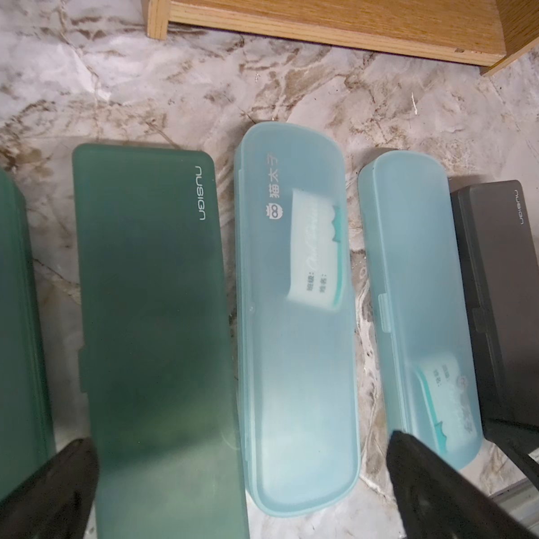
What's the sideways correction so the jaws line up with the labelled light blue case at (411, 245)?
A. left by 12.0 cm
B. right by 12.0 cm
B. right by 12.0 cm
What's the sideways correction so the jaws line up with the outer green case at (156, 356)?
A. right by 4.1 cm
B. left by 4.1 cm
B. left by 4.1 cm
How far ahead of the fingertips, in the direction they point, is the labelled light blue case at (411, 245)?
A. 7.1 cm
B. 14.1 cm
B. 14.1 cm
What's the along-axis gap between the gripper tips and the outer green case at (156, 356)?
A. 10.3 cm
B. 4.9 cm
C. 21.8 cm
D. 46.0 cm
B. 4.9 cm
